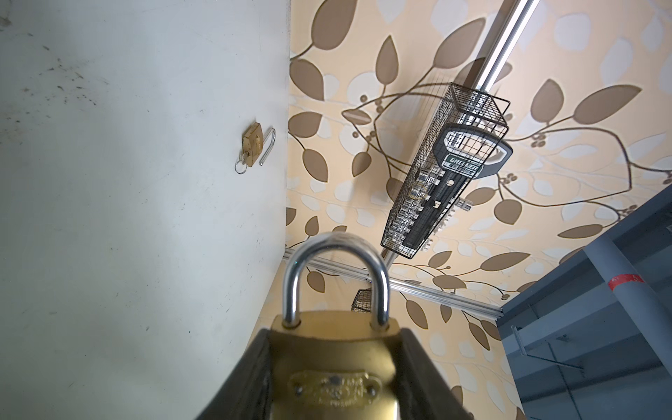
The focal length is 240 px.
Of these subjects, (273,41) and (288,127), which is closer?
(273,41)

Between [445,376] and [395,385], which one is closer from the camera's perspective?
[395,385]

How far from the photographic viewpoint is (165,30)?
20.1 cm

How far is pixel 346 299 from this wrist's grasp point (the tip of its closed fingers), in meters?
0.878

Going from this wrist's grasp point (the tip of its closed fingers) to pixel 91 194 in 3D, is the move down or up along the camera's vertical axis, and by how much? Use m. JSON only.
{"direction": "up", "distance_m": 0.062}

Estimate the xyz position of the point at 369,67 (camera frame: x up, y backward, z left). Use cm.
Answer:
(29.6, -51.8, -7.6)

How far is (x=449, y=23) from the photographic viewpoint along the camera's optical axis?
1.471 feet

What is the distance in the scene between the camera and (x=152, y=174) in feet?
0.730

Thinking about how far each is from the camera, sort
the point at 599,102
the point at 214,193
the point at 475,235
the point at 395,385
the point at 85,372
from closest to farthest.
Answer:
the point at 395,385
the point at 85,372
the point at 214,193
the point at 599,102
the point at 475,235

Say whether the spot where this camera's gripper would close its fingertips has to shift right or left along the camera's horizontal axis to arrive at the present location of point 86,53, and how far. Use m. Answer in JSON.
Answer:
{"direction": "left", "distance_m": 0.159}

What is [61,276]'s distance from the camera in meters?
0.166

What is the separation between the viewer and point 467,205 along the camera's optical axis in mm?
496

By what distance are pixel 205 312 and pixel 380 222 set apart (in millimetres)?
572

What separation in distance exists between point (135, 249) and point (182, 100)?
0.475ft

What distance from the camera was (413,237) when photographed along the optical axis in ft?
1.925

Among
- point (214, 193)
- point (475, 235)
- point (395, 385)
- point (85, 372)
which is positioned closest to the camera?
point (395, 385)

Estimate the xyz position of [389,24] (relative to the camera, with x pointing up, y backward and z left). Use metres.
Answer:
(0.346, -0.466, -0.108)

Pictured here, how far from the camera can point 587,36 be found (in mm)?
426

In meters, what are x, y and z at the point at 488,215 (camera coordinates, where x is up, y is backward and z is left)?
(-0.015, -0.707, -0.463)

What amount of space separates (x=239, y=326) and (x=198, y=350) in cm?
19.4

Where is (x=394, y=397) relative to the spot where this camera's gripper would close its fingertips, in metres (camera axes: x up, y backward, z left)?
(-0.012, 0.010, -0.022)

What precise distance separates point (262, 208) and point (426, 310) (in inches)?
30.51

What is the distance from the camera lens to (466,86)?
507mm

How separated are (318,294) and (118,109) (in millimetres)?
840

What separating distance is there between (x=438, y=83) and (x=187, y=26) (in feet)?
1.570

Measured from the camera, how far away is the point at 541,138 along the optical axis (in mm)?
546

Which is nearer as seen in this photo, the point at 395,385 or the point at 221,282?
the point at 395,385
